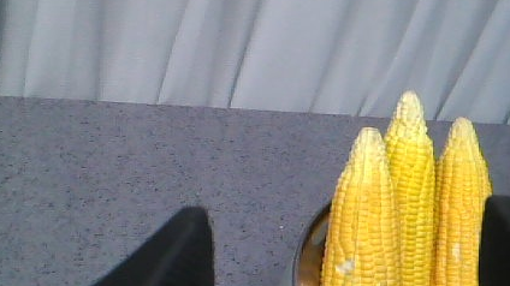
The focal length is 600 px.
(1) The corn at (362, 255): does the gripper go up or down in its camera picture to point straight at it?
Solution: Down.
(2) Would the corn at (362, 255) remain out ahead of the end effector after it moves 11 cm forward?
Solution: Yes.
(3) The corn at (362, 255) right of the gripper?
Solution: Yes.
